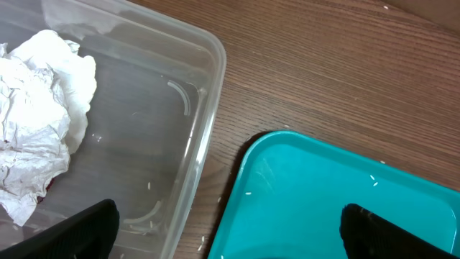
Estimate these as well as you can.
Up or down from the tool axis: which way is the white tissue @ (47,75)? Up.
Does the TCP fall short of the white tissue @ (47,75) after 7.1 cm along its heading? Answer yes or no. yes
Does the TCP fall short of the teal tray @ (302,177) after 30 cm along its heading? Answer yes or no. no
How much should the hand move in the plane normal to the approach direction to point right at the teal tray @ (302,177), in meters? 0.081 m to the right / 0.090 m down.
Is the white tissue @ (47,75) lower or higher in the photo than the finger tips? Higher.
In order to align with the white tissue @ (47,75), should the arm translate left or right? Left.
